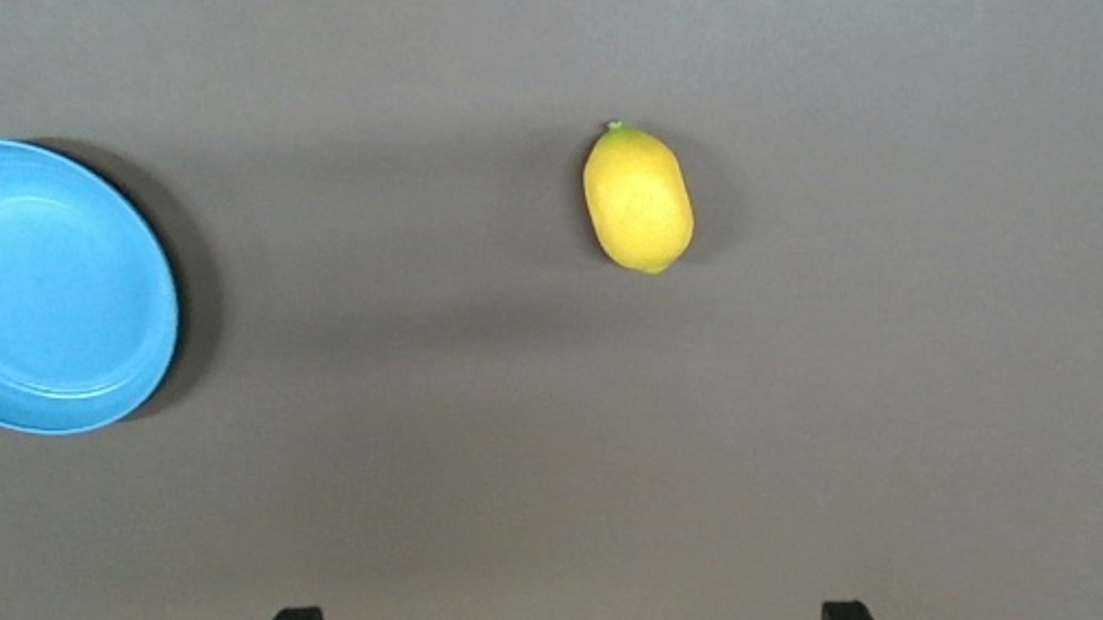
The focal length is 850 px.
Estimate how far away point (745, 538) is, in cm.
61.4
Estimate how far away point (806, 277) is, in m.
0.551
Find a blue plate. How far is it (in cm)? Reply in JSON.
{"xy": [53, 292], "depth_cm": 55.7}
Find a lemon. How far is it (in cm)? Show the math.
Position in the image: (634, 183)
Edges: (615, 123), (658, 272)
Span in the image = √((658 − 615)² + (272 − 123)²) = 155 px
Actual span ≈ 9.1 cm
Depth = focal length × actual span / span in the image = 850 × 9.1 / 155 = 49.9 cm
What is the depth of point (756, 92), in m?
0.515
